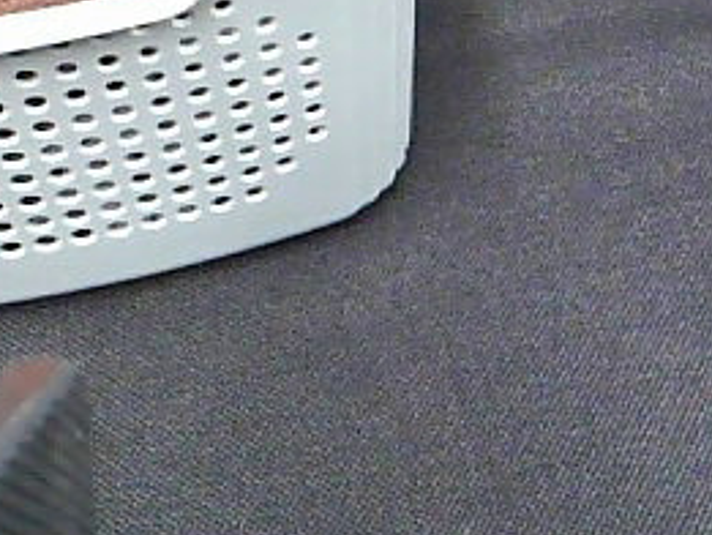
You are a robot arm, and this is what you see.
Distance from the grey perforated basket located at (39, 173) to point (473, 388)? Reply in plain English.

The real-world distance between point (473, 388) and the grey perforated basket located at (39, 173) is approximately 13.9 centimetres.

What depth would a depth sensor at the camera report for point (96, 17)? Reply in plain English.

The depth of point (96, 17) is 32.1 centimetres.

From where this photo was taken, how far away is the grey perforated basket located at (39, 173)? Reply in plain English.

The range from the camera to the grey perforated basket located at (39, 173) is 37.1 centimetres.

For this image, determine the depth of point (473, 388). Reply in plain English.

Relative to the camera, point (473, 388) sits at a depth of 40.3 centimetres.

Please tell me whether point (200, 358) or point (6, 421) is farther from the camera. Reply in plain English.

Of point (200, 358) and point (6, 421), the one sitting further away is point (200, 358).

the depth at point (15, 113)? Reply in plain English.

The range from the camera to point (15, 113) is 34.7 centimetres.

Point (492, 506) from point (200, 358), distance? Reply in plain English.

The distance from point (492, 506) to point (200, 358) is 9.8 centimetres.

